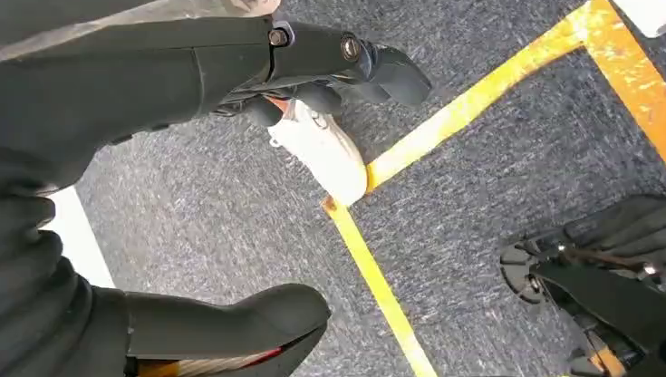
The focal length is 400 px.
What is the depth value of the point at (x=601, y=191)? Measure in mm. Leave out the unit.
507

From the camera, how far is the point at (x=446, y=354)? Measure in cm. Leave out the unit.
64.5

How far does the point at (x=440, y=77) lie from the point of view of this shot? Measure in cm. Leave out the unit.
60.7

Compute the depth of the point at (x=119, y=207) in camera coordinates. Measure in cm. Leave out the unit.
136.0

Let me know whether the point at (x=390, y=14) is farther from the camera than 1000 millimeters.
no

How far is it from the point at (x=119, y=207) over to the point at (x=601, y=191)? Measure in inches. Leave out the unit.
54.8

